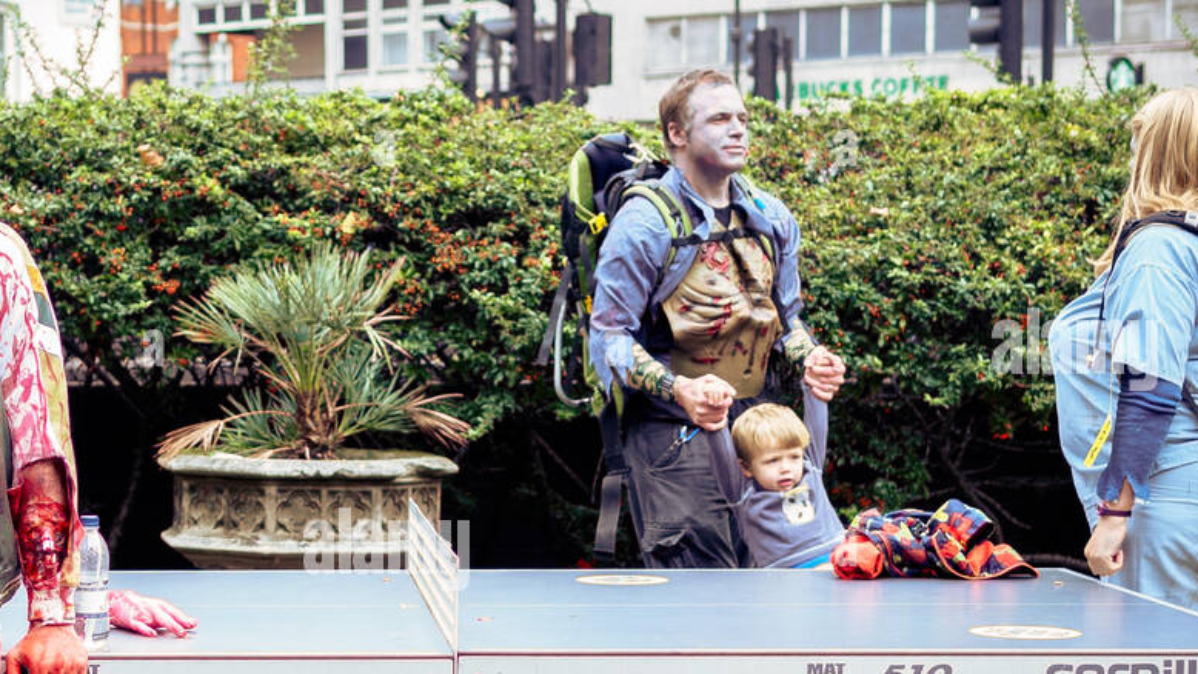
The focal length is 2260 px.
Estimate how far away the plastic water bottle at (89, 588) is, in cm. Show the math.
Opposite edges: (90, 514), (93, 647)
Real size ≈ 27.6 cm
Apparent size = √((93 - 90)² + (647 - 514)²) = 133 px
Depth = focal length × real size / apparent size = 2260 × 27.6 / 133 = 469.0 cm
